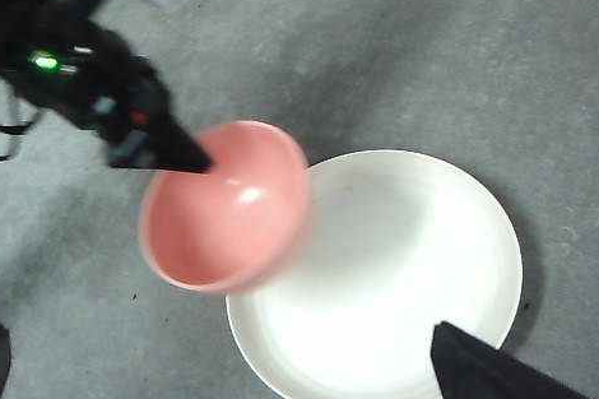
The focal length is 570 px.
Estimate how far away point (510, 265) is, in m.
0.361
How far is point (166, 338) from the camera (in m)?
0.458
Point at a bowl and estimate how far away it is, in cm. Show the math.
Pixel: (223, 226)
Opposite edges: (156, 272), (300, 146)
Apparent span = sqrt((300 - 156)**2 + (272 - 146)**2) = 191 px
True span ~ 13.1 cm
Depth = focal length * true span / apparent span = 570 * 13.1 / 191 = 39.1 cm
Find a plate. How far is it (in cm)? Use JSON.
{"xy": [376, 281], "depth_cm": 40.8}
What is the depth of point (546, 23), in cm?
46.6
